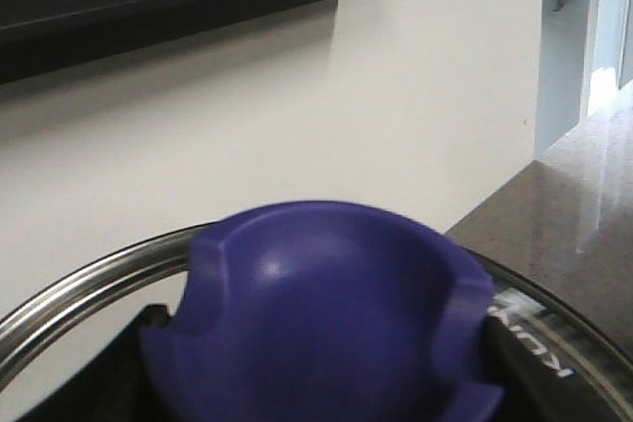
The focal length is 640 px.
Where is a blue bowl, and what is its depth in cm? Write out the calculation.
Location: (316, 355)
Edge pixels: (145, 361), (480, 328)
Apparent size = sqrt((480 - 145)^2 + (361 - 328)^2) = 337 px
Physical size ≈ 5.5 cm
Depth = focal length * physical size / apparent size = 640 * 5.5 / 337 = 10.4 cm
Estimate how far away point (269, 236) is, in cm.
12.2
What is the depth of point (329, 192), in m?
0.535
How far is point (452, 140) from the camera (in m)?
0.679
